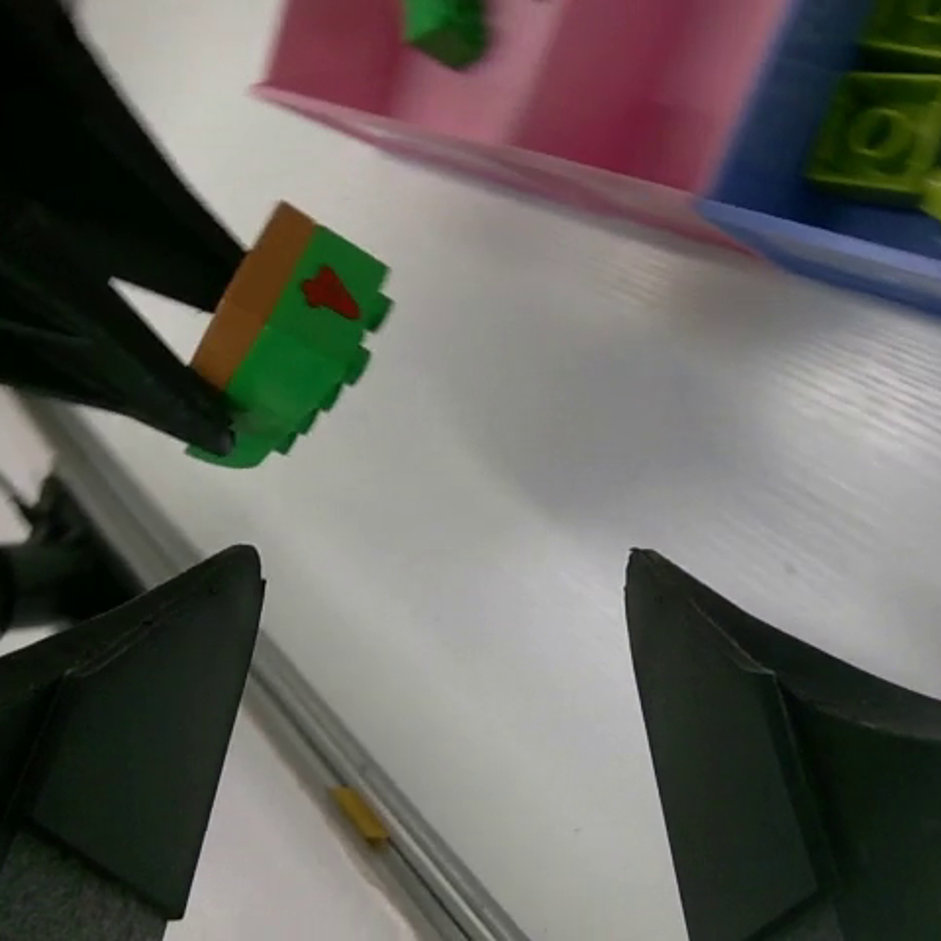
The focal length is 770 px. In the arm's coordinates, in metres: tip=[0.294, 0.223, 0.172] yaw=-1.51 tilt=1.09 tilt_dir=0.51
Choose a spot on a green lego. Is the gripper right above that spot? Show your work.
Green lego: at (887, 128)
Going straight down, the gripper lands at: (738, 541)
Gap right in the image ≈ 0.055 m
Gap up in the image ≈ 0.121 m
Image right, in the arm's axes = (cos(yaw), sin(yaw)) = (cos(-1.51), sin(-1.51)) = (0.061, -0.998)
Image up, in the arm's axes = (-sin(yaw), cos(yaw)) = (0.998, 0.061)
Move = gap right × image right + gap up × image up = 0.055 × (0.061, -0.998) + 0.121 × (0.998, 0.061) = (0.124, -0.048) m
Target = tip + move = (0.294, 0.223) + (0.124, -0.048) = (0.418, 0.175) m
Distance to move = √(0.124² + (-0.048)²) = 0.133 m
Lined up (within 0.02 m)? 0.133 ≥ 0.02, so no
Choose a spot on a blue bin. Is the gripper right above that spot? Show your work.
Blue bin: at (898, 255)
Going straight down, the gripper lands at: (738, 541)
Gap right in the image ≈ 0.066 m
Gap up in the image ≈ 0.068 m
Image right, in the arm's axes = (cos(yaw), sin(yaw)) = (cos(-1.51), sin(-1.51)) = (0.061, -0.998)
Image up, in the arm's axes = (-sin(yaw), cos(yaw)) = (0.998, 0.061)
Move = gap right × image right + gap up × image up = 0.066 × (0.061, -0.998) + 0.068 × (0.998, 0.061) = (0.072, -0.062) m
Target = tip + move = (0.294, 0.223) + (0.072, -0.062) = (0.366, 0.161) m
Distance to move = √(0.072² + (-0.062)²) = 0.095 m
Lined up (within 0.02 m)? 0.095 ≥ 0.02, so no
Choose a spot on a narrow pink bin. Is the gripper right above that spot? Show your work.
Narrow pink bin: at (598, 108)
Going straight down, the gripper lands at: (738, 541)
Gap right in the image ≈ -0.032 m
Gap up in the image ≈ 0.150 m
Image right, in the arm's axes = (cos(yaw), sin(yaw)) = (cos(-1.51), sin(-1.51)) = (0.061, -0.998)
Image up, in the arm's axes = (-sin(yaw), cos(yaw)) = (0.998, 0.061)
Move = gap right × image right + gap up × image up = -0.032 × (0.061, -0.998) + 0.150 × (0.998, 0.061) = (0.148, 0.041) m
Target = tip + move = (0.294, 0.223) + (0.148, 0.041) = (0.442, 0.264) m
Distance to move = √(0.148² + 0.041²) = 0.154 m
Lined up (within 0.02 m)? 0.154 ≥ 0.02, so no
